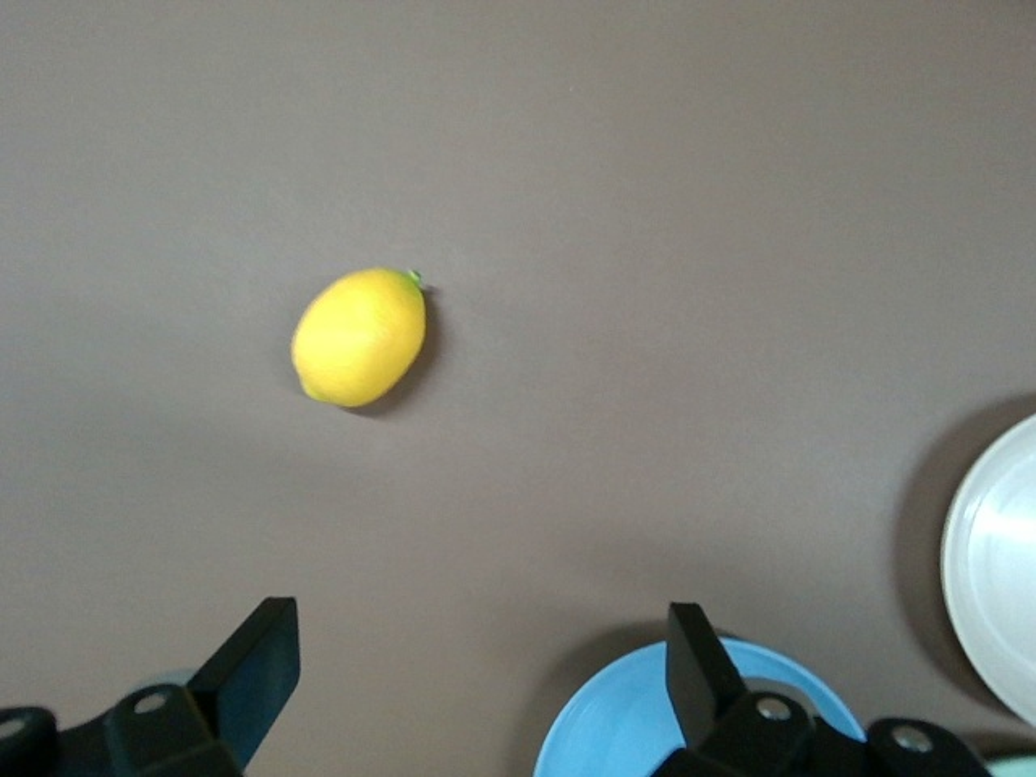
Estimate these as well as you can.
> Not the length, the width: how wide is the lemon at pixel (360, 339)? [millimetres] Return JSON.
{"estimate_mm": 73}
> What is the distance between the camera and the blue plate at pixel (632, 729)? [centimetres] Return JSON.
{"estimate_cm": 37.0}
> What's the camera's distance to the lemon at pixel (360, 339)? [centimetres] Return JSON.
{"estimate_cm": 33.8}
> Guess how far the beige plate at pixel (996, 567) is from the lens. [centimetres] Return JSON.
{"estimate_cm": 36.3}
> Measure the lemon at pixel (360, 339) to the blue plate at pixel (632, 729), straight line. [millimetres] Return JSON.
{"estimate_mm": 276}
